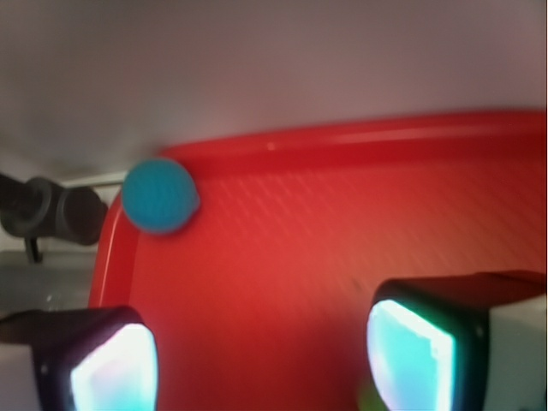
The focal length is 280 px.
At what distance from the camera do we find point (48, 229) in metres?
0.179

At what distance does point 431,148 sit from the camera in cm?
16.4

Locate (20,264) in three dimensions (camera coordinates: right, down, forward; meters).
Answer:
(-0.206, 0.047, 0.227)

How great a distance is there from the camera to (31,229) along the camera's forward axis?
174mm

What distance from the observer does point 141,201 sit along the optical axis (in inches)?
6.87

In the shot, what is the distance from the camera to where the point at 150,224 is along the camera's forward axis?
17.9cm

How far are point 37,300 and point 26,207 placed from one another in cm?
9.6

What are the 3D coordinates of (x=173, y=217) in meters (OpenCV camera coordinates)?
(-0.056, 0.005, 0.180)

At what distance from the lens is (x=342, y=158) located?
177mm

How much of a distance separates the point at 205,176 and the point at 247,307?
0.094 m

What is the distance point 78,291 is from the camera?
8.18 inches

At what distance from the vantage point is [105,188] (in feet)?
0.796

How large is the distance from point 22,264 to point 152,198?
15.6cm

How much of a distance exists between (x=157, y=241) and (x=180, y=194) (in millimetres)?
41

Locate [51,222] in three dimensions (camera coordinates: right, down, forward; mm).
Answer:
(-137, 8, 177)

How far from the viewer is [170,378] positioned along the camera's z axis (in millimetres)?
172
